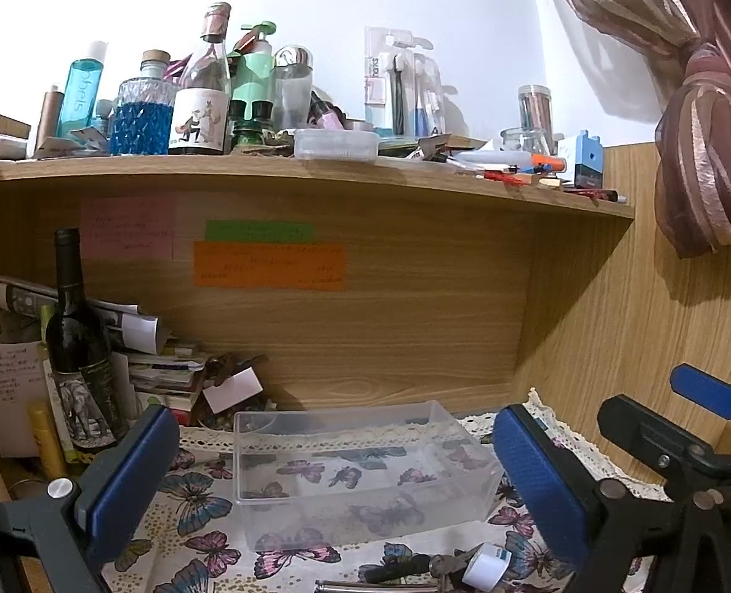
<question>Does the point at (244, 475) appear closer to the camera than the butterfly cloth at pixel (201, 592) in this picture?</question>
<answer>no</answer>
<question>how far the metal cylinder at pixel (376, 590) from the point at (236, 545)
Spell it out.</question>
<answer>five inches</answer>
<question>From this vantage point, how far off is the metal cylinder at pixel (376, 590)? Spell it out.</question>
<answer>ten inches</answer>
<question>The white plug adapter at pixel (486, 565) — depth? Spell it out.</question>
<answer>ten inches</answer>
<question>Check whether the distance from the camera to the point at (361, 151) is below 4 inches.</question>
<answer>no</answer>
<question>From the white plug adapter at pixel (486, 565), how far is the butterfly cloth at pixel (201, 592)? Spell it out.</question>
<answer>nine inches</answer>
